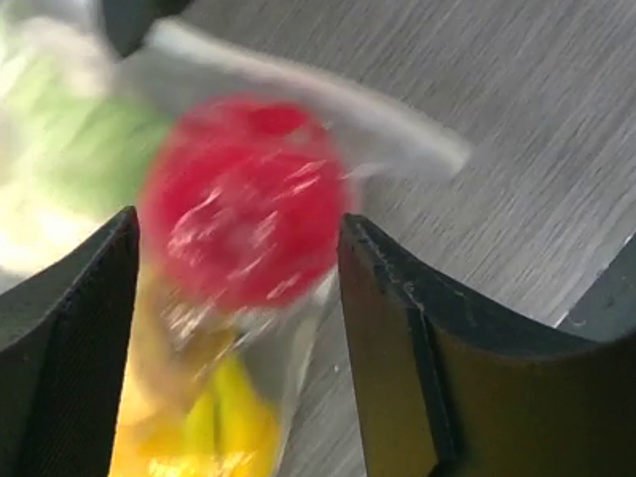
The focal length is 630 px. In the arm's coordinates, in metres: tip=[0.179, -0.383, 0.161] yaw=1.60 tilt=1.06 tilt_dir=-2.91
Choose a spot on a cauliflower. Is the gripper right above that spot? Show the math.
Cauliflower: at (27, 139)
Where the gripper would land: (290, 229)
Error right in the image: about -0.115 m
Error up in the image: about 0.037 m
Image right, in the arm's axes = (cos(yaw), sin(yaw)) = (cos(1.60), sin(1.60)) = (-0.029, 1.000)
Image up, in the arm's axes = (-sin(yaw), cos(yaw)) = (-1.000, -0.029)
Move = error right * image right + error up * image up = -0.115 * (-0.029, 1.000) + 0.037 * (-1.000, -0.029) = (-0.034, -0.116) m
New position = tip + move = (0.179, -0.383) + (-0.034, -0.116) = (0.145, -0.499) m
Length of the move = sqrt((-0.034)^2 + (-0.116)^2) = 0.121 m
Lined up (within 0.02 m)? 0.121 >= 0.02, so no
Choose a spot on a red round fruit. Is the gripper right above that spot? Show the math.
Red round fruit: at (246, 192)
Where the gripper would land: (290, 229)
Error right in the image: about -0.012 m
Error up in the image: about 0.011 m
Image right, in the arm's axes = (cos(yaw), sin(yaw)) = (cos(1.60), sin(1.60)) = (-0.029, 1.000)
Image up, in the arm's axes = (-sin(yaw), cos(yaw)) = (-1.000, -0.029)
Move = error right * image right + error up * image up = -0.012 * (-0.029, 1.000) + 0.011 * (-1.000, -0.029) = (-0.011, -0.012) m
New position = tip + move = (0.179, -0.383) + (-0.011, -0.012) = (0.168, -0.395) m
Length of the move = sqrt((-0.011)^2 + (-0.012)^2) = 0.016 m
Lined up (within 0.02 m)? 0.016 < 0.02, so yes
